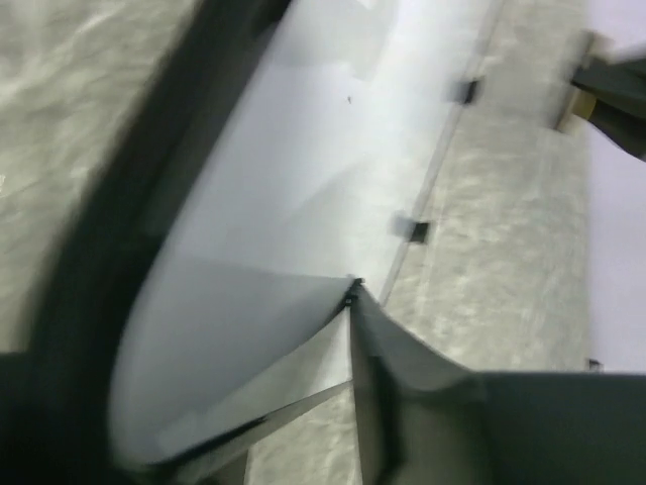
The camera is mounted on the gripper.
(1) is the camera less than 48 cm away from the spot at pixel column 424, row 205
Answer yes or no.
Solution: Yes.
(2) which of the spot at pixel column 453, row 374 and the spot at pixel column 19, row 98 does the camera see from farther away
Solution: The spot at pixel column 19, row 98 is more distant.
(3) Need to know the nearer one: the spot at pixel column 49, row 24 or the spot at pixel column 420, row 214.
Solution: That would be the spot at pixel column 49, row 24.
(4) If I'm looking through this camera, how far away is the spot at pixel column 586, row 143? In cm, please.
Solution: It's 62.5 cm away.
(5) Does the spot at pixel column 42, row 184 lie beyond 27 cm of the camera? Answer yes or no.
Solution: No.
